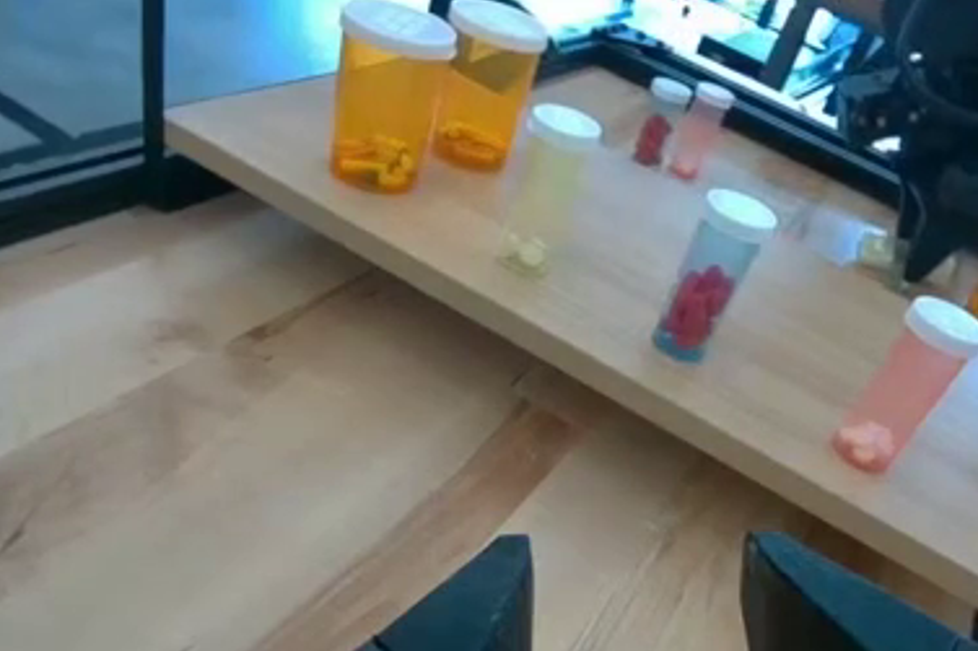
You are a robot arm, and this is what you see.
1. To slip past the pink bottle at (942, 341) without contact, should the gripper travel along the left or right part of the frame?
left
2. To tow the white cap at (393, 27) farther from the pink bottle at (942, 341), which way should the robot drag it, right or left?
left
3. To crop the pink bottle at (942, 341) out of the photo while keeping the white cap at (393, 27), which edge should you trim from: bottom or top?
bottom
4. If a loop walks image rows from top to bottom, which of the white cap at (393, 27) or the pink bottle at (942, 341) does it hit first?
the white cap
